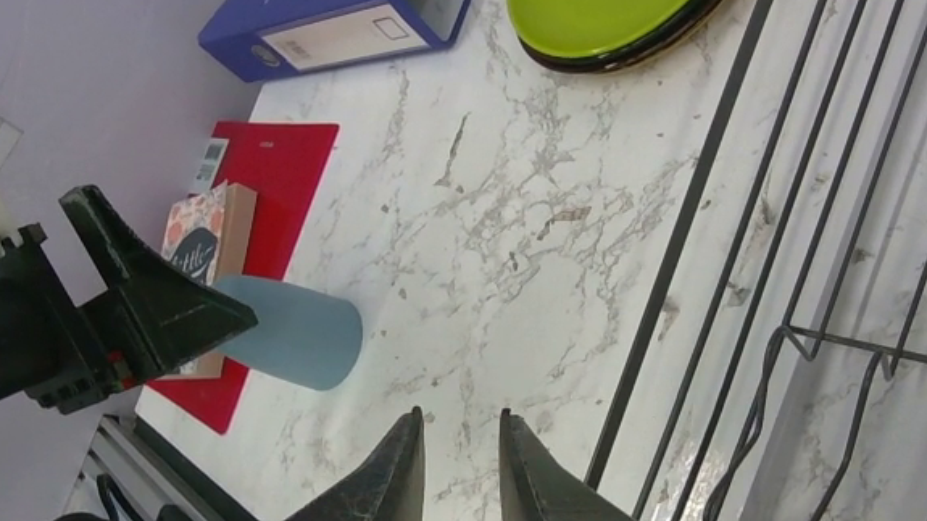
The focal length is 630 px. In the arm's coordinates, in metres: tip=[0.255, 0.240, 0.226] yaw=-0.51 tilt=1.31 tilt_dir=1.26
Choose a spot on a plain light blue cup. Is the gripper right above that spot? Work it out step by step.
Plain light blue cup: pixel (305, 339)
Going straight down, the gripper lands at: (725, 508)
Gap right in the image ≈ -0.267 m
Gap up in the image ≈ 0.139 m
Image right, in the arm's axes = (cos(yaw), sin(yaw)) = (cos(-0.51), sin(-0.51)) = (0.873, -0.488)
Image up, in the arm's axes = (-sin(yaw), cos(yaw)) = (0.488, 0.873)
Move = gap right × image right + gap up × image up = -0.267 × (0.873, -0.488) + 0.139 × (0.488, 0.873) = (-0.165, 0.252) m
New position = tip + move = (0.255, 0.240) + (-0.165, 0.252) = (0.090, 0.492) m
Distance to move = √((-0.165)² + 0.252²) = 0.301 m
Lined up (within 0.02 m)? 0.301 ≥ 0.02, so no
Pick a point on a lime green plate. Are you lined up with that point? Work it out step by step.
Lime green plate: pixel (577, 5)
Going straight down, the gripper lands at: (725, 508)
Gap right in the image ≈ -0.033 m
Gap up in the image ≈ 0.322 m
Image right, in the arm's axes = (cos(yaw), sin(yaw)) = (cos(-0.51), sin(-0.51)) = (0.873, -0.488)
Image up, in the arm's axes = (-sin(yaw), cos(yaw)) = (0.488, 0.873)
Move = gap right × image right + gap up × image up = -0.033 × (0.873, -0.488) + 0.322 × (0.488, 0.873) = (0.128, 0.297) m
New position = tip + move = (0.255, 0.240) + (0.128, 0.297) = (0.383, 0.537) m
Distance to move = √(0.128² + 0.297²) = 0.323 m
Lined up (within 0.02 m)? 0.323 ≥ 0.02, so no
